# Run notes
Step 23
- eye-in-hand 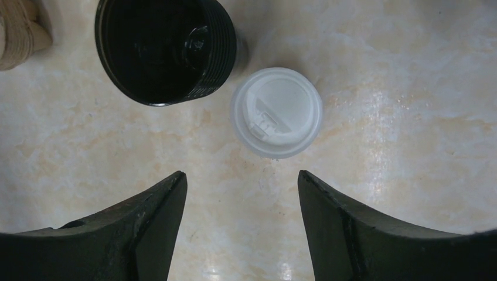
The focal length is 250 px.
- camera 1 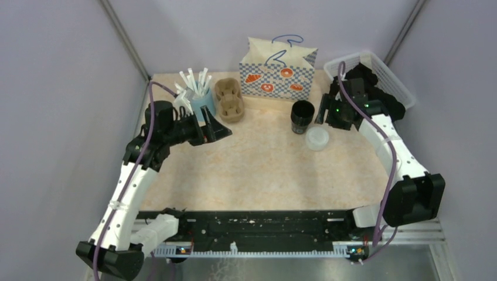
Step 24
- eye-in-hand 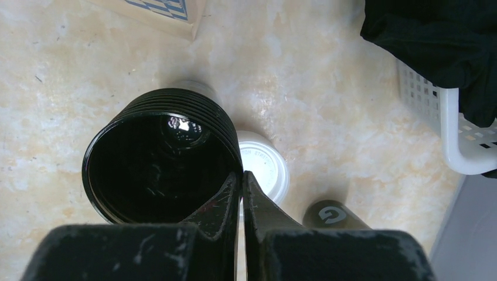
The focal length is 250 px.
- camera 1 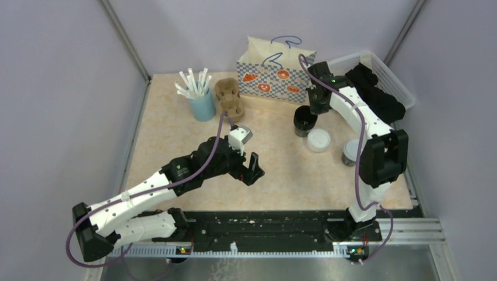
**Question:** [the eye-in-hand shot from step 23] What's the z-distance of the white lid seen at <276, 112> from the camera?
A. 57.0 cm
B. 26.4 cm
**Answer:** B

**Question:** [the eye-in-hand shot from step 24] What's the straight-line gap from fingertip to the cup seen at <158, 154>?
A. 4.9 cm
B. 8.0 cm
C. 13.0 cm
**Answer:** B

